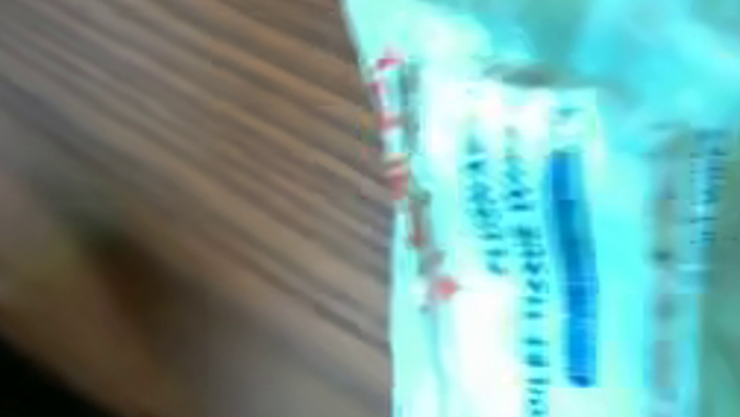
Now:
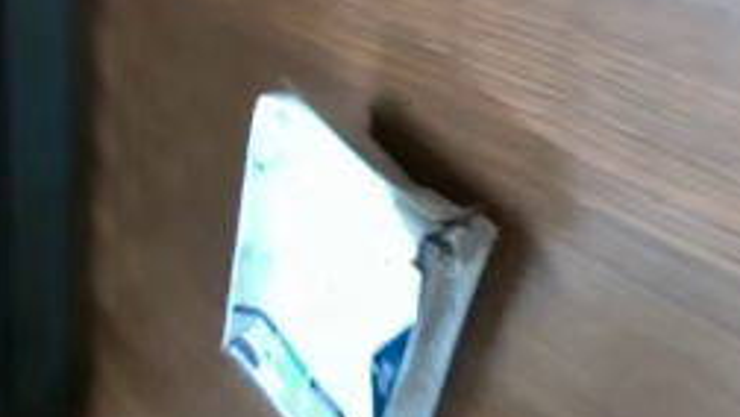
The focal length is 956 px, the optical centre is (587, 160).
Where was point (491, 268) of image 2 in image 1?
out of view
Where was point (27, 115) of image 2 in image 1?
out of view
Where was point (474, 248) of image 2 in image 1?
out of view
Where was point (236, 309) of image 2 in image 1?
out of view
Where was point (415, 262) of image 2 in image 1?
out of view
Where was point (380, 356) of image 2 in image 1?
out of view
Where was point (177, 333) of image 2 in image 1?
out of view
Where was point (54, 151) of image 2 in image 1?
out of view
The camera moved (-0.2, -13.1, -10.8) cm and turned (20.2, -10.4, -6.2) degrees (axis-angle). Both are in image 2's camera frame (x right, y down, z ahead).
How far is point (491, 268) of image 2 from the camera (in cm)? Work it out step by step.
Same point in image 1: out of view, so can't triangulate
Estimated depth: about 27.1 cm
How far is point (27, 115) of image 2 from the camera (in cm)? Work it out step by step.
Same point in image 1: out of view, so can't triangulate
Estimated depth: about 41.7 cm
